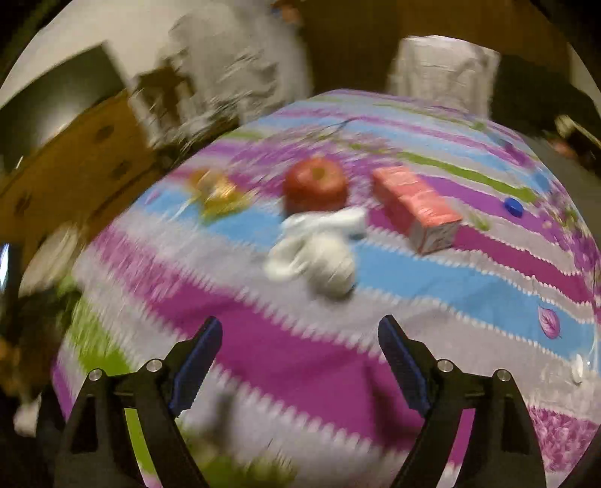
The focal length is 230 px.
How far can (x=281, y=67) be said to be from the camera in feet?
4.45

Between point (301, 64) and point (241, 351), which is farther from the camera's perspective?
point (301, 64)

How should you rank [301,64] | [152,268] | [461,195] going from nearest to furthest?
[152,268], [461,195], [301,64]

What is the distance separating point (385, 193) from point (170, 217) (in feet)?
1.00

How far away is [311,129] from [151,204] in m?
0.39

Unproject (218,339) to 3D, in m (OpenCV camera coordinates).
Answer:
(-0.042, 0.043, 0.108)

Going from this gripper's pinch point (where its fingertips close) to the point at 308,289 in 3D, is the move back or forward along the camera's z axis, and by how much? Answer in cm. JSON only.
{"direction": "forward", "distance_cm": 7.2}

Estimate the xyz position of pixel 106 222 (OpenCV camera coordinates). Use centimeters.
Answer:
(-86.0, -15.3, 75.4)

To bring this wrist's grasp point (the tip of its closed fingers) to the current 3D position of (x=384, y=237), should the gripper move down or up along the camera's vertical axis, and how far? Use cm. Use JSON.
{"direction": "up", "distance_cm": 5.7}

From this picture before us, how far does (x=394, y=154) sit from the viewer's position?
1.263 feet

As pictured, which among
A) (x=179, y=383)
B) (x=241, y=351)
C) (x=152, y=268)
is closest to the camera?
(x=179, y=383)

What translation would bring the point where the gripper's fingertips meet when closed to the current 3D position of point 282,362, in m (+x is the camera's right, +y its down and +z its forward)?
(-0.014, 0.040, 0.026)

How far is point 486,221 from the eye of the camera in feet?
0.80

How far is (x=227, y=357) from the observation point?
159mm

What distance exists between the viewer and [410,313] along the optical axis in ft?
0.56

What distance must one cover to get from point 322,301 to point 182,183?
355mm

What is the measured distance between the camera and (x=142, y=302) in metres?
0.20

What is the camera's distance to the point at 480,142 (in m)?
0.44

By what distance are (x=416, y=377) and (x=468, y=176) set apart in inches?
16.47

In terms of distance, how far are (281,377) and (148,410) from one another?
11.1 cm

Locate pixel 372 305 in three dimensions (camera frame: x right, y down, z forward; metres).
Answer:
(0.061, 0.041, 0.184)

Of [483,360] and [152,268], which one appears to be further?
[152,268]

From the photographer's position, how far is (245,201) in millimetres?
313

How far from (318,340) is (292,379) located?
0.04m

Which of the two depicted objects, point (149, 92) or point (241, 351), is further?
point (149, 92)

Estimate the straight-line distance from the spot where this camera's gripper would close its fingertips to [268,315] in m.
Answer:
0.06

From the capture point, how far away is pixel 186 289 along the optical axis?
212 millimetres
